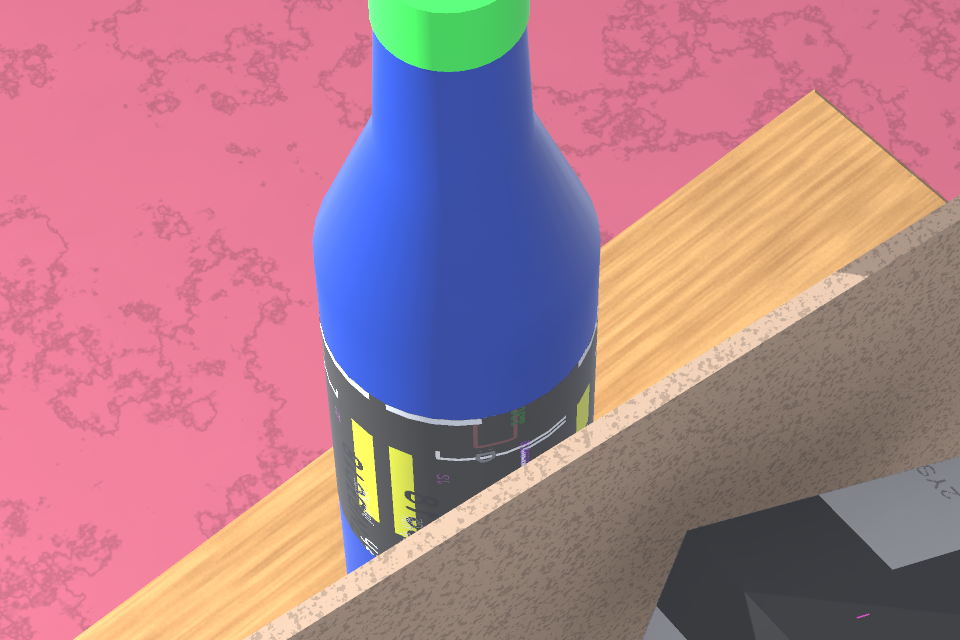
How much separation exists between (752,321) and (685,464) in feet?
0.62

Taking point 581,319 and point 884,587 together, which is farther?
point 581,319

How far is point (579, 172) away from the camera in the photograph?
1943 millimetres

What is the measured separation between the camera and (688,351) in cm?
74.7

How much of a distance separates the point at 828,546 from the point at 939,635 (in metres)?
0.03

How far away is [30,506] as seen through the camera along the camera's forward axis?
180.8cm

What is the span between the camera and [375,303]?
0.58m

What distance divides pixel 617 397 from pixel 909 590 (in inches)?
7.63

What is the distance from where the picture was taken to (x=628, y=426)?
53.7 centimetres

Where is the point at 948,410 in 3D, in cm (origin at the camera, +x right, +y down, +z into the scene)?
(10.3, 2.0, 63.4)

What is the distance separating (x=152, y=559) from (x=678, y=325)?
42.37 inches

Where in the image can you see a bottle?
(451, 275)

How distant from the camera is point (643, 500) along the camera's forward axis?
1.859 ft

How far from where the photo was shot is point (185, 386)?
1855 millimetres

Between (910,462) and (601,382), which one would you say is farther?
(601,382)

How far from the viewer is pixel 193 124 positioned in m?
1.97

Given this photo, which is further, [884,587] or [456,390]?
[456,390]

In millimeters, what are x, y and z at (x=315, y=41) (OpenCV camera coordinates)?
(-115, -194, 2007)
